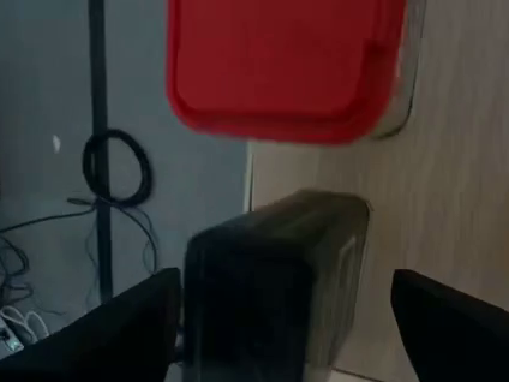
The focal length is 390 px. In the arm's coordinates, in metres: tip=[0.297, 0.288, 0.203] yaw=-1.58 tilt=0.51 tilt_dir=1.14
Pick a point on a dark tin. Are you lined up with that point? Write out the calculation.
Dark tin: pixel (273, 305)
Spot straight below the gripper: (292, 287)
Offset right in the picture ≈ 0.007 m, ignoring height (the point only appears left of the landing spot because of the viewpoint)
Offset up in the picture ≈ 0.005 m, ignoring height (the point only appears below the landing spot because of the viewpoint)
Picture right, in the arm's axes = (cos(yaw), sin(yaw)) = (cos(-1.58), sin(-1.58)) = (-0.009, -1.000)
Picture up, in the arm's axes = (-sin(yaw), cos(yaw)) = (1.000, -0.009)
Move = offset right × picture right + offset up × picture up = 0.007 × (-0.009, -1.000) + 0.005 × (1.000, -0.009) = (0.005, -0.007) m
New position = tip + move = (0.297, 0.288) + (0.005, -0.007) = (0.302, 0.281) m
Length of the move = √(0.005² + (-0.007)²) = 0.009 m
Lined up (within 0.02 m)? 0.009 < 0.02, so yes
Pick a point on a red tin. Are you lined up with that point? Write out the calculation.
Red tin: pixel (283, 60)
Spot straight below the gripper: (292, 287)
Offset right in the picture ≈ 0.013 m, ignoring height (the point only appears left of the landing spot because of the viewpoint)
Offset up in the picture ≈ 0.052 m
Picture right, in the arm's axes = (cos(yaw), sin(yaw)) = (cos(-1.58), sin(-1.58)) = (-0.009, -1.000)
Picture up, in the arm's axes = (-sin(yaw), cos(yaw)) = (1.000, -0.009)
Move = offset right × picture right + offset up × picture up = 0.013 × (-0.009, -1.000) + 0.052 × (1.000, -0.009) = (0.052, -0.013) m
New position = tip + move = (0.297, 0.288) + (0.052, -0.013) = (0.349, 0.275) m
Length of the move = √(0.052² + (-0.013)²) = 0.054 m
Lined up (within 0.02 m)? 0.054 ≥ 0.02, so no
